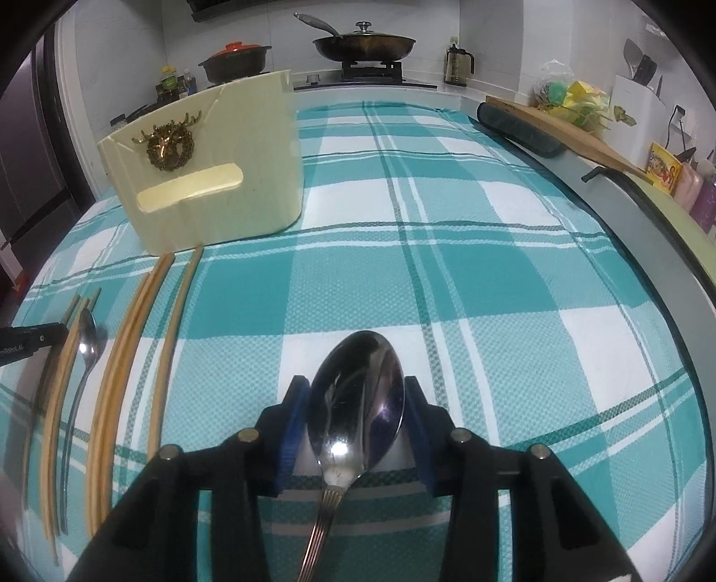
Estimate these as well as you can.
[INFO] camera range to the spot at pixel (320, 113): 48.2 centimeters
[INFO] point-to-point distance the spot at pixel (563, 295)–the spot at pixel (358, 382): 16.4 centimeters
[INFO] measured distance the spot at pixel (377, 390) to the spot at pixel (320, 113): 59.9 centimeters
[INFO] the spot at pixel (563, 295) depth: 15.5 centimeters
[INFO] closer one (the spot at pixel (469, 321), the spot at pixel (377, 390)): the spot at pixel (377, 390)
[INFO] the spot at pixel (202, 511) z-depth: 8.6 centimeters
[INFO] the spot at pixel (138, 416) distance from lens: 11.3 centimeters
